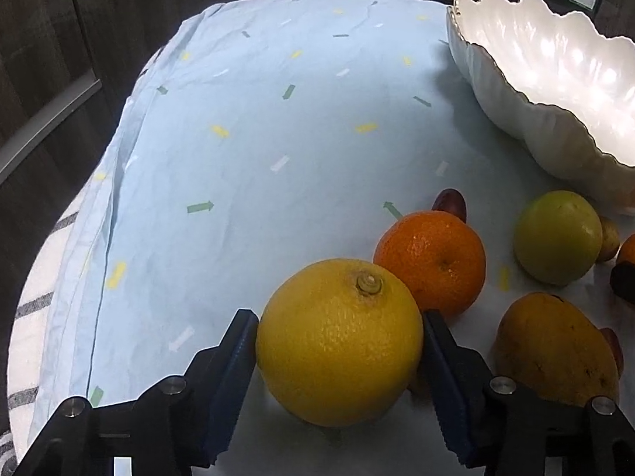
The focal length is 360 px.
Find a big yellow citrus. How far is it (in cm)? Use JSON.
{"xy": [339, 335], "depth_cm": 8.4}
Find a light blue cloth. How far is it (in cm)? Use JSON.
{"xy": [271, 140], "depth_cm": 20.8}
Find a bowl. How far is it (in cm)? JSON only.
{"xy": [605, 122], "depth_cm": 25.4}
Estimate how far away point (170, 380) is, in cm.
7.2
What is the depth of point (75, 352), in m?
0.12
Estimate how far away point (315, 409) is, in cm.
8.8
